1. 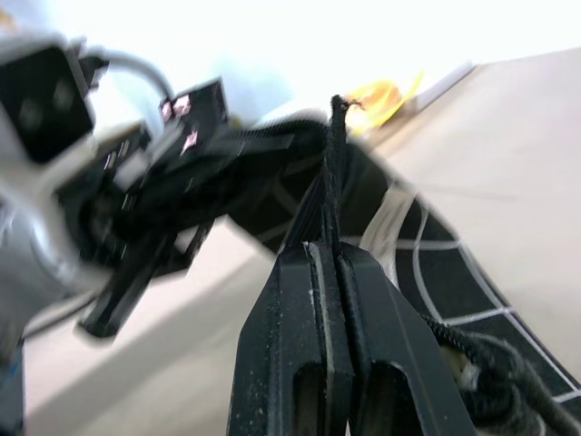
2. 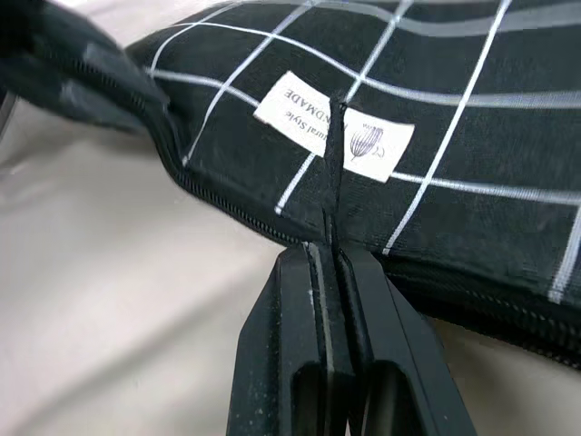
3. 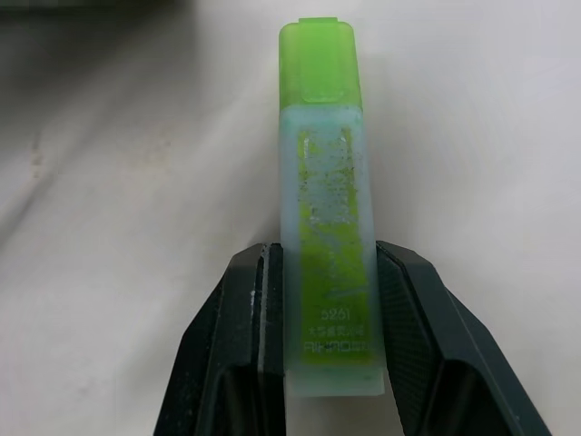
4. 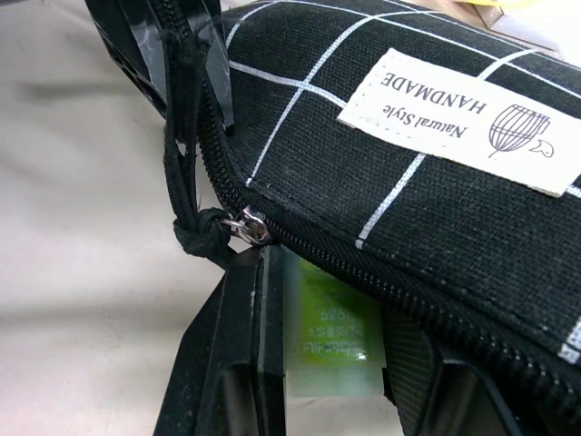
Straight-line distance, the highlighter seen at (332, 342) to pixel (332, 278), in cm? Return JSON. {"answer_cm": 1.3}
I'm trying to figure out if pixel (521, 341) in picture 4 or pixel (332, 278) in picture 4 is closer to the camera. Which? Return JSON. {"answer": "pixel (521, 341) in picture 4"}
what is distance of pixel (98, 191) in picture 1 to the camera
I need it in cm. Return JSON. {"answer_cm": 15.0}
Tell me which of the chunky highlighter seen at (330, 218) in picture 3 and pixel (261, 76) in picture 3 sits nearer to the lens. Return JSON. {"answer": "chunky highlighter seen at (330, 218) in picture 3"}
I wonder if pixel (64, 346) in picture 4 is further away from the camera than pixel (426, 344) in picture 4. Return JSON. {"answer": true}
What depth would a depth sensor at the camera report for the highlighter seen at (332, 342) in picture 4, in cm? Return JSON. {"answer_cm": 7.7}
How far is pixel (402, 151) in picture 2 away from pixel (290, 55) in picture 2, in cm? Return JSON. {"answer_cm": 6.8}
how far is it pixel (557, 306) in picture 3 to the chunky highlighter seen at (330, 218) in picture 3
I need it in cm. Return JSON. {"answer_cm": 6.7}
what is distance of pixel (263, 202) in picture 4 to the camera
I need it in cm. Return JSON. {"answer_cm": 8.6}
